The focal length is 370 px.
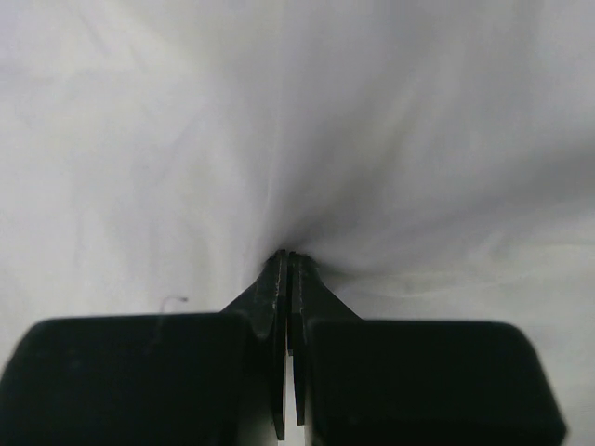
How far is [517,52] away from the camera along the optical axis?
108 millimetres

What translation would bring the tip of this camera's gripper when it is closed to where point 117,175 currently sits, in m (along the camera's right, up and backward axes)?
(-0.083, 0.040, -0.022)

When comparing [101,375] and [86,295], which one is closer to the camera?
[101,375]

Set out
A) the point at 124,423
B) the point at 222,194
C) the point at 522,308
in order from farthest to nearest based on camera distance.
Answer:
the point at 222,194, the point at 522,308, the point at 124,423

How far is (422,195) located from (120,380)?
0.376 feet

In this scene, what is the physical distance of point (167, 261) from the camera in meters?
0.177

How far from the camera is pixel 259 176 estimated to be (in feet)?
0.483

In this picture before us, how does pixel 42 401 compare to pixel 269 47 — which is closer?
pixel 42 401

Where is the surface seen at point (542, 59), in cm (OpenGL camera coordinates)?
(7.2, 4.8, -10.6)

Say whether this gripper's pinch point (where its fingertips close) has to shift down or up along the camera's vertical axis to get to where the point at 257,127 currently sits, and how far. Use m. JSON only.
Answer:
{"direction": "up", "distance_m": 0.055}

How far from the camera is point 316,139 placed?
133 millimetres

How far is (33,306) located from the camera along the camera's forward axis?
0.224m

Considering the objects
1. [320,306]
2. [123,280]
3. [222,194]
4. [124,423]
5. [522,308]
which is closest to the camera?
[124,423]

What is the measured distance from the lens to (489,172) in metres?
0.118

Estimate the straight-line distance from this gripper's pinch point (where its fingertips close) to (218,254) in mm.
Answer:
37

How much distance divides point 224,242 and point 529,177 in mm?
119

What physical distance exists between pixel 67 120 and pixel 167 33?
71 millimetres

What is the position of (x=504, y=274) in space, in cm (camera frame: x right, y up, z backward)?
(7.3, -1.8, -12.8)

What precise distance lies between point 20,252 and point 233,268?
143 mm

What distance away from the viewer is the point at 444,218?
12.7 cm

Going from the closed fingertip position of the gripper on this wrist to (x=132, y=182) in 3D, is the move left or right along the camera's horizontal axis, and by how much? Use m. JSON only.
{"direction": "left", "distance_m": 0.075}

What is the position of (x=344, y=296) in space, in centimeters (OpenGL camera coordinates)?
(1.9, -3.0, -14.9)

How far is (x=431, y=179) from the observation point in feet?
0.409

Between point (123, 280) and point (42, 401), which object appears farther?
point (123, 280)

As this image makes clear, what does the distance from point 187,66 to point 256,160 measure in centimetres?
4.6

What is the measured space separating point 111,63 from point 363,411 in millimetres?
174

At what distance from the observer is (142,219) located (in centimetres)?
17.5
